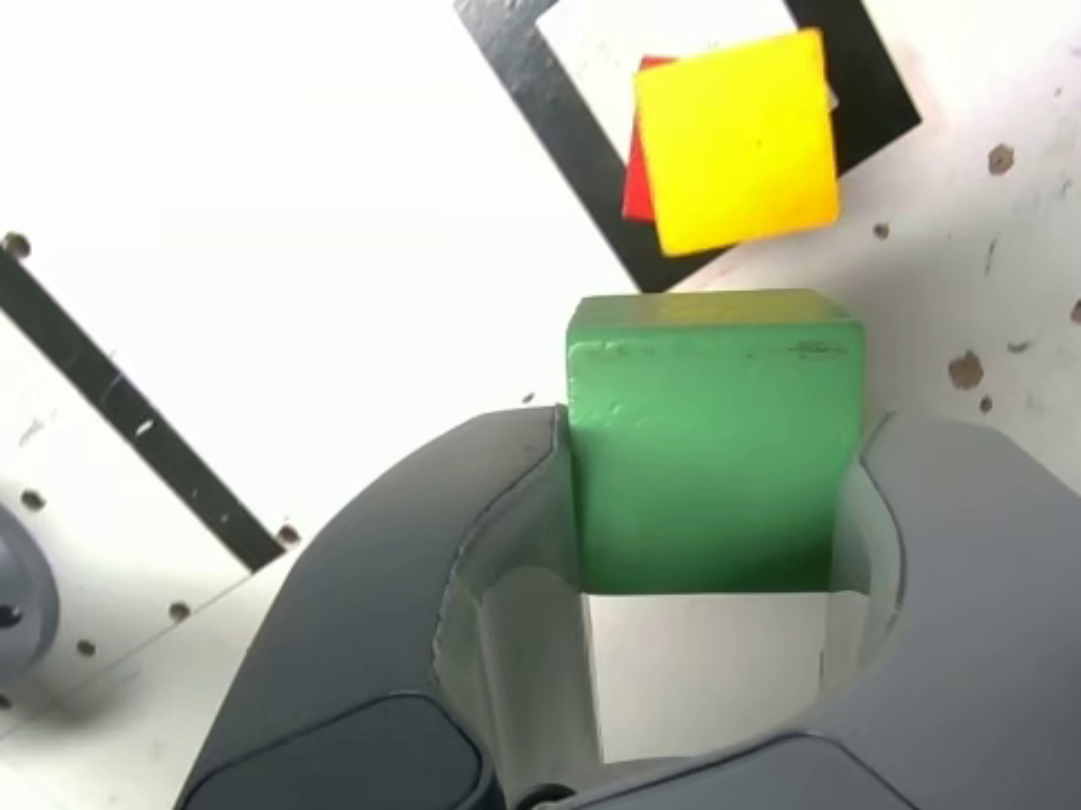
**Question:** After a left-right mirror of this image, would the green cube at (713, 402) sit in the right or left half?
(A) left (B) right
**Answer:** (A)

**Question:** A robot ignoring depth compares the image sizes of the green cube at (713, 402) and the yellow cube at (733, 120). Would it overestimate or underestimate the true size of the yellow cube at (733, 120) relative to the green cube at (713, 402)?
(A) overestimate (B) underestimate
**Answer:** (B)

